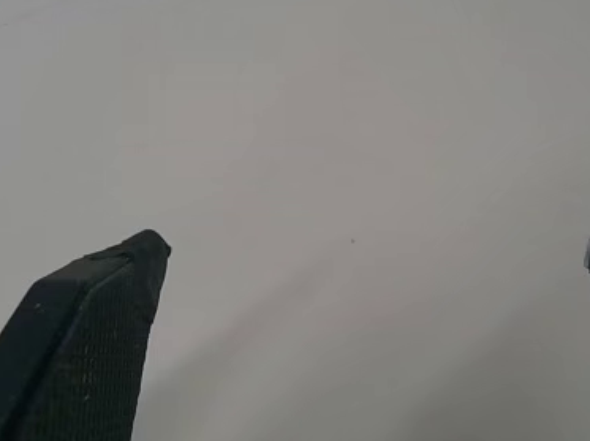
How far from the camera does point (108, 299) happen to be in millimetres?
78

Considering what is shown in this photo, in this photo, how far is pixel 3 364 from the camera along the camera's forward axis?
0.063 metres

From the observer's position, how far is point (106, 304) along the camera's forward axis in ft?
0.255

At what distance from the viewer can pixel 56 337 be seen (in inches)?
2.61

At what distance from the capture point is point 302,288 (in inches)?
6.62

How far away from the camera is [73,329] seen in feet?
0.224
